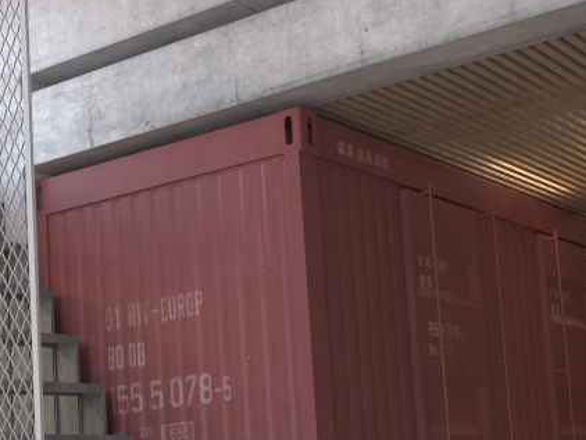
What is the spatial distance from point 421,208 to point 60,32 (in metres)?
2.34

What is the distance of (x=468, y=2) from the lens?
5.65 m

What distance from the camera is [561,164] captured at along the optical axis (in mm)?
7997

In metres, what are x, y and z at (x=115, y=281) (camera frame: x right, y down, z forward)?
(-1.00, 0.35, 6.82)

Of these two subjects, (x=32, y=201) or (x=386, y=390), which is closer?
(x=32, y=201)

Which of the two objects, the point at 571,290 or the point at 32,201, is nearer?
the point at 32,201

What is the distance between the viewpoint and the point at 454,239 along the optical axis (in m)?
7.46

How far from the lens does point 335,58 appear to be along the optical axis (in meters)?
6.03

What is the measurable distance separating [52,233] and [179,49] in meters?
1.39

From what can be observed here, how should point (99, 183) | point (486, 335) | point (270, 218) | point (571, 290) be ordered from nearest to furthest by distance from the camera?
1. point (270, 218)
2. point (99, 183)
3. point (486, 335)
4. point (571, 290)

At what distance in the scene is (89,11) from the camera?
7.07 metres

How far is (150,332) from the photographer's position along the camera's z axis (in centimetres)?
662

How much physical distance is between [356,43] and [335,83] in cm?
25

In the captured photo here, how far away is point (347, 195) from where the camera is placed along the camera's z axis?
659 cm

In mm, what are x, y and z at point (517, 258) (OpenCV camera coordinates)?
(1507, 271, 8298)

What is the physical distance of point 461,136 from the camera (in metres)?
7.21

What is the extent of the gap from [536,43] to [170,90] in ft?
6.46

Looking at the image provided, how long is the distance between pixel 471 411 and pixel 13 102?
10.9 feet

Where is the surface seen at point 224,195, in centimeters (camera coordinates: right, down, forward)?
(-36, -13, 646)

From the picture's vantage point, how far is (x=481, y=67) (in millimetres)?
6088

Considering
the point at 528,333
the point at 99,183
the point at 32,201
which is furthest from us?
the point at 528,333

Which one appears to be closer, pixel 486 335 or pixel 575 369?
pixel 486 335

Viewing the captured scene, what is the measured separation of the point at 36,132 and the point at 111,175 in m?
0.61
